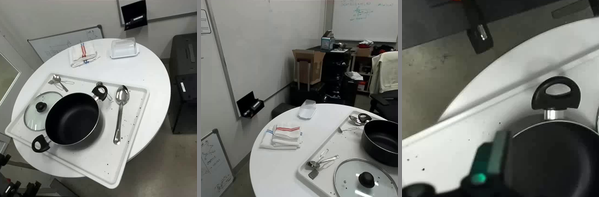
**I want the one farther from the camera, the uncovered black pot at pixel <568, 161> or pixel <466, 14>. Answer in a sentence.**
Between the uncovered black pot at pixel <568, 161> and pixel <466, 14>, the more distant from the lens is the uncovered black pot at pixel <568, 161>.

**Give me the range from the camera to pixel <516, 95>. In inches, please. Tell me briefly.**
Measured from the camera, pixel <516, 95> is 26.4 inches away.

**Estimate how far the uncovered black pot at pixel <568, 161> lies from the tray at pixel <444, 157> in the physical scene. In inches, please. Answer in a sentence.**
From the tray at pixel <444, 157> to the uncovered black pot at pixel <568, 161> it is 9.5 inches.

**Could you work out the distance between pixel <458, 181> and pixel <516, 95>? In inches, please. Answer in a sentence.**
Taking depth into account, pixel <458, 181> and pixel <516, 95> are 7.8 inches apart.

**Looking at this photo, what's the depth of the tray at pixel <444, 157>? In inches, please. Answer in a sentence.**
From the viewpoint of this photo, the tray at pixel <444, 157> is 26.4 inches away.

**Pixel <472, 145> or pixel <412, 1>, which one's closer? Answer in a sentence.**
Checking pixel <412, 1> against pixel <472, 145>, the one with less depth is pixel <412, 1>.

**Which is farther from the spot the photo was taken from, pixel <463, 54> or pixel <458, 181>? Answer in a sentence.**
Between pixel <463, 54> and pixel <458, 181>, the one lying at greater depth is pixel <463, 54>.

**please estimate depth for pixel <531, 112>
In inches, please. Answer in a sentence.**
From where the picture was taken, pixel <531, 112> is about 26.7 inches away.

